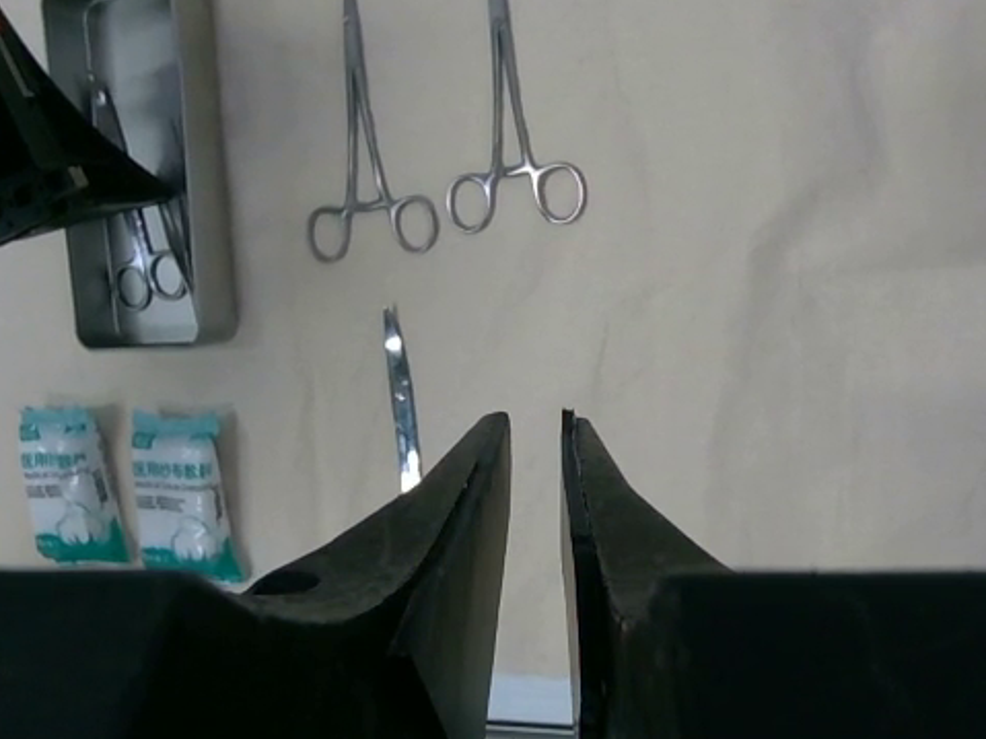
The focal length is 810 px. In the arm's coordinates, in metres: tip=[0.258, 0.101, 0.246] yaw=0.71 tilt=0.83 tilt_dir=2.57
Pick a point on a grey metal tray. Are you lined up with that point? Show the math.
Grey metal tray: at (130, 25)
Where the gripper would land if lowered vertically: (713, 333)
Offset right in the image ≈ -0.324 m
Offset up in the image ≈ 0.166 m
Image right, in the arm's axes = (cos(yaw), sin(yaw)) = (cos(0.71), sin(0.71)) = (0.758, 0.652)
Image up, in the arm's axes = (-sin(yaw), cos(yaw)) = (-0.652, 0.758)
Move = offset right × image right + offset up × image up = -0.324 × (0.758, 0.652) + 0.166 × (-0.652, 0.758) = (-0.354, -0.085) m
Goal = tip + move = (0.258, 0.101) + (-0.354, -0.085) = (-0.096, 0.016) m
Distance to move = √((-0.354)² + (-0.085)²) = 0.364 m
Lined up (within 0.02 m)? 0.364 ≥ 0.02, so no
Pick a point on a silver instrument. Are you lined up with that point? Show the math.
Silver instrument: at (355, 66)
Where the gripper would land if lowered vertically: (713, 333)
Offset right in the image ≈ -0.182 m
Offset up in the image ≈ 0.132 m
Image right, in the arm's axes = (cos(yaw), sin(yaw)) = (cos(0.71), sin(0.71)) = (0.758, 0.652)
Image up, in the arm's axes = (-sin(yaw), cos(yaw)) = (-0.652, 0.758)
Move = offset right × image right + offset up × image up = -0.182 × (0.758, 0.652) + 0.132 × (-0.652, 0.758) = (-0.224, -0.019) m
Goal = tip + move = (0.258, 0.101) + (-0.224, -0.019) = (0.034, 0.082) m
Distance to move = √((-0.224)² + (-0.019)²) = 0.225 m
Lined up (within 0.02 m)? 0.225 ≥ 0.02, so no
